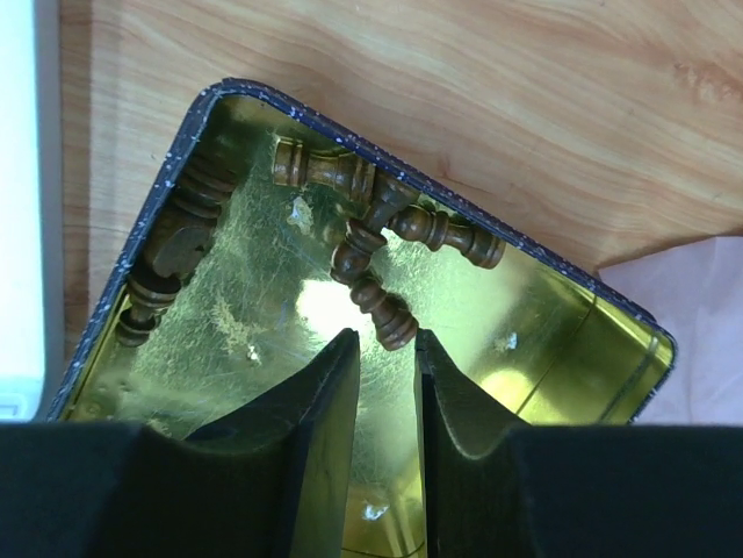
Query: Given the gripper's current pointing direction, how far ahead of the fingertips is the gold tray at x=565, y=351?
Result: Approx. 3.5 cm.
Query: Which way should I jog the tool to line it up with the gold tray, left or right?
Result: Right.
